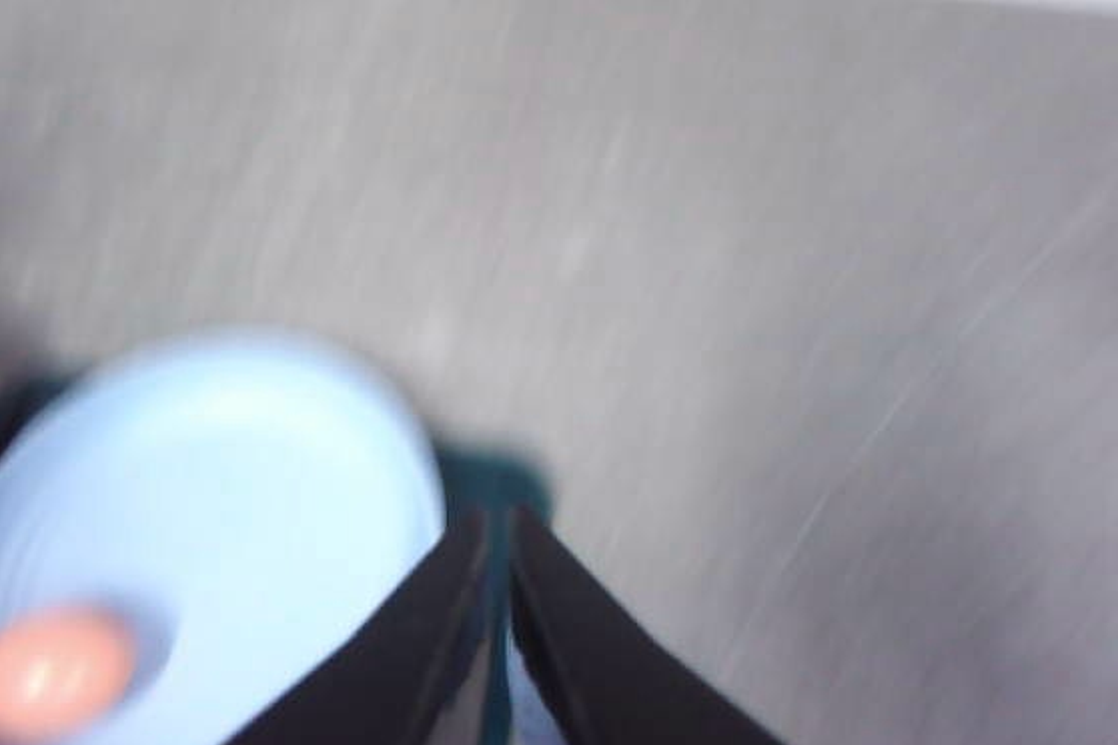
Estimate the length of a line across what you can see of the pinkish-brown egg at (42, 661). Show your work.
Physical size ≈ 4.5 cm
Edge pixels: (21, 620), (76, 729)
Size in pixels = √((76 − 21)² + (729 − 620)²) = 122 px
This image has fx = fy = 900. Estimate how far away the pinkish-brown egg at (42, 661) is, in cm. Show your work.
Depth = focal length × physical size / size in pixels = 900 × 4.5 / 122 = 33.2 cm
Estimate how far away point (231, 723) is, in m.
0.35
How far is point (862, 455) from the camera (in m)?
0.42
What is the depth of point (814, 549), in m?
0.40
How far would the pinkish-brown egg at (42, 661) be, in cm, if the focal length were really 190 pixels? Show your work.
Depth = focal length × physical size / size in pixels = 190 × 4.5 / 122 = 7.0 cm
